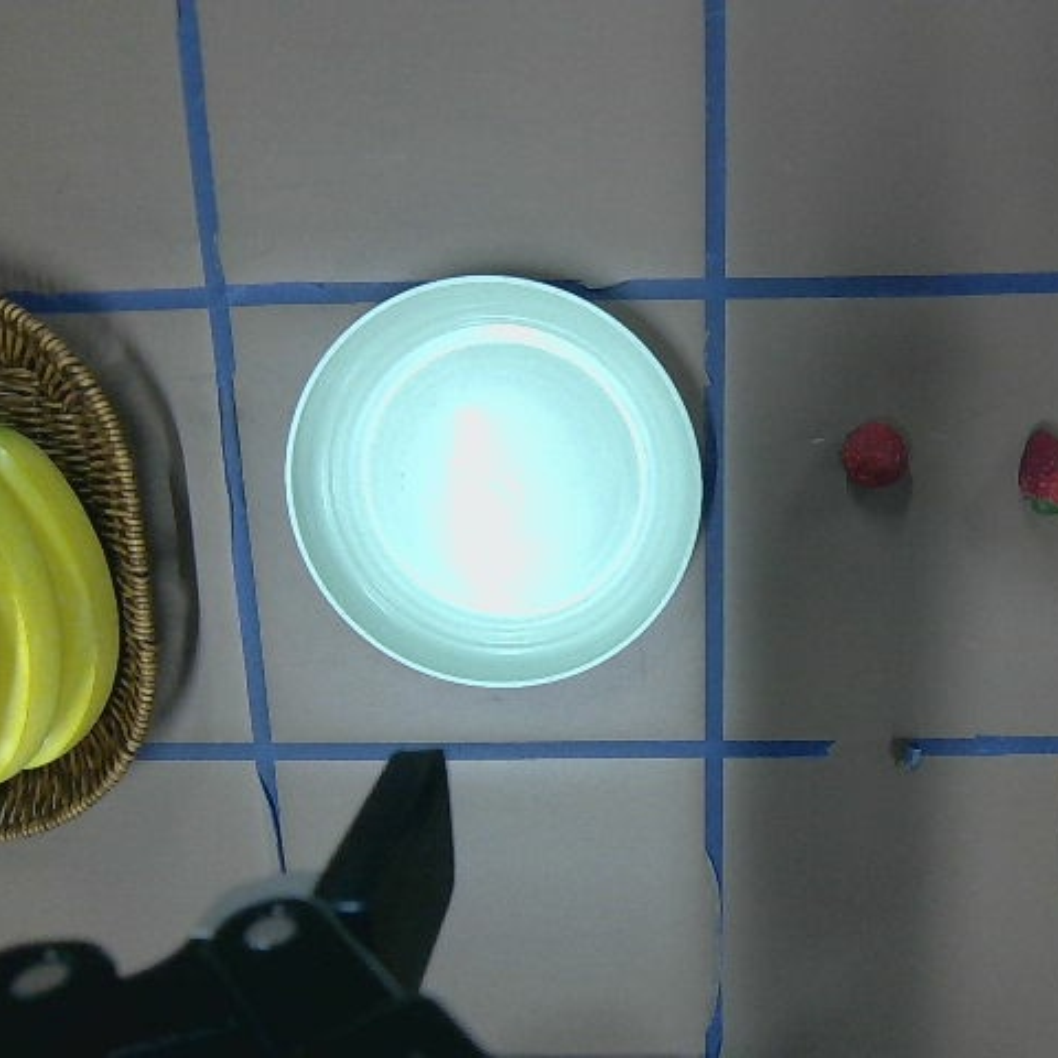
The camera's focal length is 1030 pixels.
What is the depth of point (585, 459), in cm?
49.7
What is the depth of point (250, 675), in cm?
53.1
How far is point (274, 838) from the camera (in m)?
0.552
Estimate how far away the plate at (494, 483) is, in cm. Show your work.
Physical size ≈ 19.6 cm
Edge pixels: (285, 481), (702, 481)
Apparent size = 702 − 285 = 417 px
Distance from the camera = focal length × physical size ÷ apparent size = 1030 × 19.6 ÷ 417 = 48.4 cm
